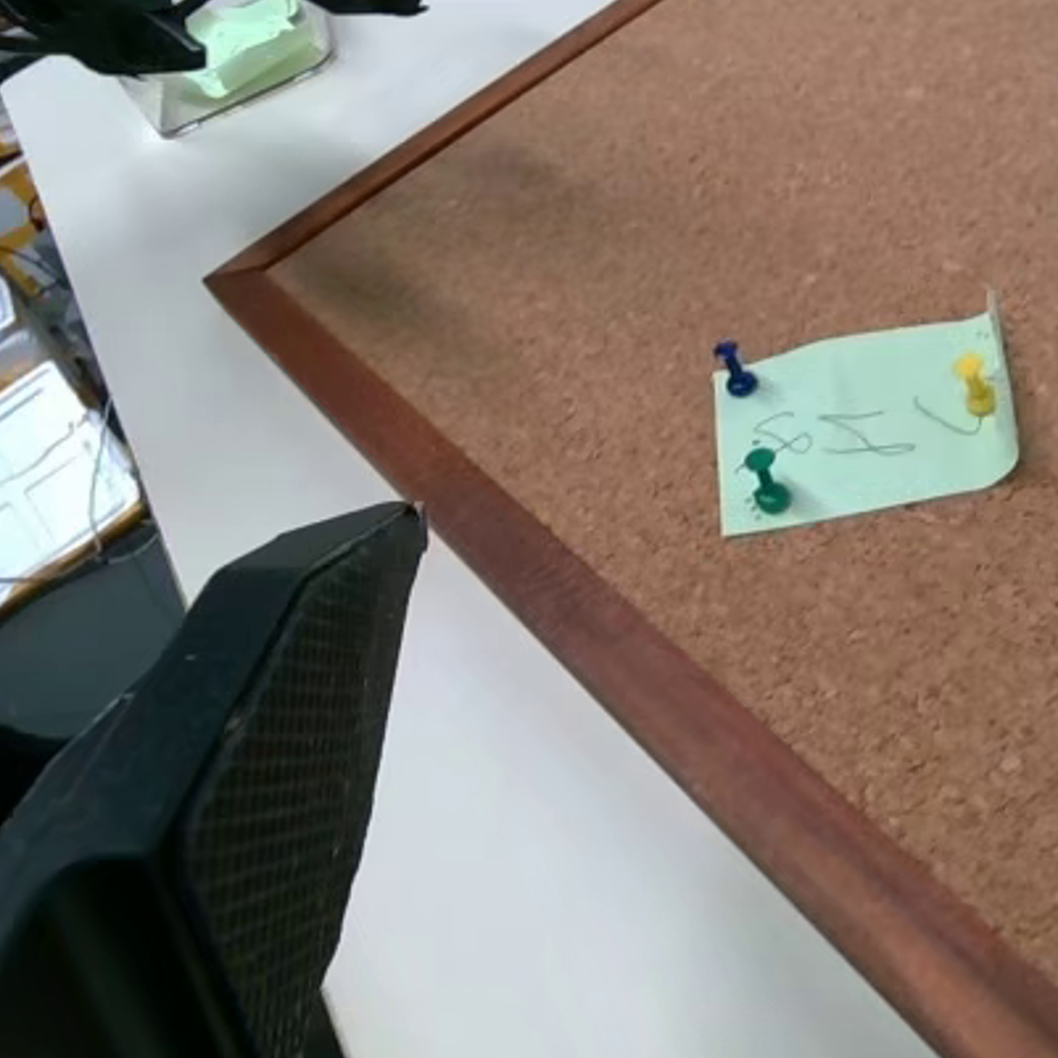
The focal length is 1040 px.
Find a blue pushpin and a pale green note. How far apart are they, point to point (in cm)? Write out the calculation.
Blue pushpin: at (745, 383), depth ~ 25.0 cm
Pale green note: at (866, 423), depth ~ 23.3 cm
Gap in the image plane ~ 2.8 cm
Depth gap = 25.0 - 23.3 = 1.7 cm
Total distance = sqrt(gap in the image plane**2 + depth gap**2) = sqrt(2.8**2 + 1.7**2) = 3.3 cm
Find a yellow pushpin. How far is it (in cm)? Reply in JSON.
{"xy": [966, 370], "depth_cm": 22.1}
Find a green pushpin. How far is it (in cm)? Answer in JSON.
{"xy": [774, 497], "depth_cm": 22.5}
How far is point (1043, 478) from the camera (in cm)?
21.2
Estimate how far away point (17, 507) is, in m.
1.475
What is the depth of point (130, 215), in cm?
45.3
